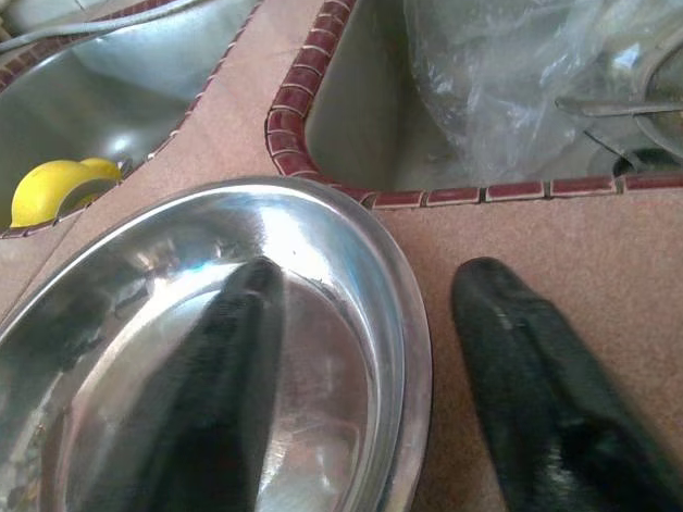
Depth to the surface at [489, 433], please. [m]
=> 0.086 m
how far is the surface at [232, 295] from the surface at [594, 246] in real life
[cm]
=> 9.5 cm
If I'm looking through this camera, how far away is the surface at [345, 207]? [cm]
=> 12.5 cm
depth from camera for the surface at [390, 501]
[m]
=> 0.072 m
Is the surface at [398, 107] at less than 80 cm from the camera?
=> yes
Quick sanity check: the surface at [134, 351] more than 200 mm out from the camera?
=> no
